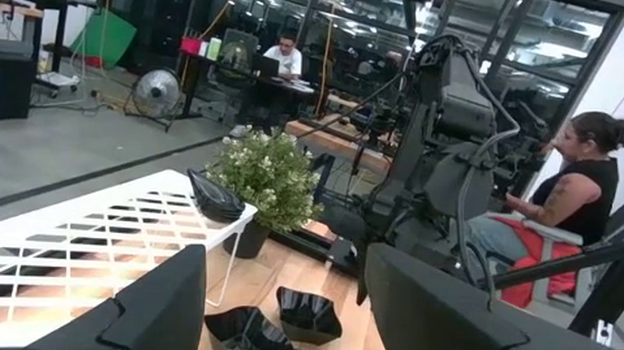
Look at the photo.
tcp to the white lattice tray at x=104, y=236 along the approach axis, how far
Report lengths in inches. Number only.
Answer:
9.8
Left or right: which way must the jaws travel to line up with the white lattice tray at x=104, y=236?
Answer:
left
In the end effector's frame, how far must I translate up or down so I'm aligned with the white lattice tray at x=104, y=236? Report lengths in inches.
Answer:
down: 4.4
